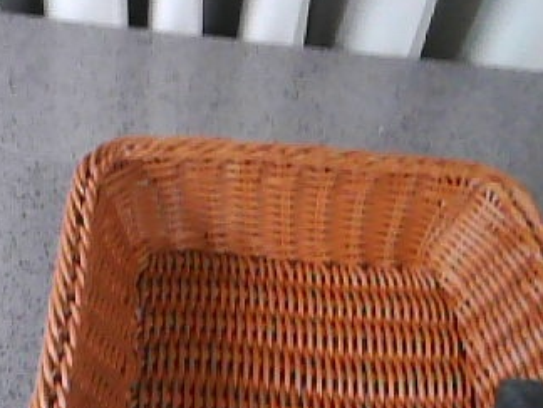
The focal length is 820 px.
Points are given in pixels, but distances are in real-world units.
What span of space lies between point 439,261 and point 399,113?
0.541 feet

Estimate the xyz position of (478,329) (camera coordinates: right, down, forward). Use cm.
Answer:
(10.8, 6.6, 42.9)

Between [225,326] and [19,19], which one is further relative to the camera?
[19,19]

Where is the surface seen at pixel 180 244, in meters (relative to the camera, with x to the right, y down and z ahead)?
(-0.051, 0.022, 0.455)

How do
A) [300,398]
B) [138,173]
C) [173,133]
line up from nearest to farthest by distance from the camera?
[300,398] → [138,173] → [173,133]

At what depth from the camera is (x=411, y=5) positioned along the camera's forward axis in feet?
2.038

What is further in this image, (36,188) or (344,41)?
(344,41)

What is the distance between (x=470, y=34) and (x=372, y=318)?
0.315m

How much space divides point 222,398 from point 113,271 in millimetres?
83

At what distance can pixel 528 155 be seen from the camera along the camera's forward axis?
1.924 ft

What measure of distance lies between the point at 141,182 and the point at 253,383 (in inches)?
4.81

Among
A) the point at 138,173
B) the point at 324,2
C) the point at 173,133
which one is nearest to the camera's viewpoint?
the point at 138,173

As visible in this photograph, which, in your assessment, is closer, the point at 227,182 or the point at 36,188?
the point at 227,182

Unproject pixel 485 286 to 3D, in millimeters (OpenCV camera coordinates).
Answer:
(114, 44, 438)

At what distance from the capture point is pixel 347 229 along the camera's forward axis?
0.458 metres

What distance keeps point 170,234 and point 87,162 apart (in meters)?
0.063

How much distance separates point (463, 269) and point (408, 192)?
53mm

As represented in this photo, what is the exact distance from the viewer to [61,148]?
51.8cm

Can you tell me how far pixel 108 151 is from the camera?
16.69 inches

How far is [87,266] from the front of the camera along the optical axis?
1.225 ft

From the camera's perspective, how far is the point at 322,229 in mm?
457

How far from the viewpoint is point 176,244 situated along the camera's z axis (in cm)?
45.4

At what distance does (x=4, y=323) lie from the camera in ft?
1.367
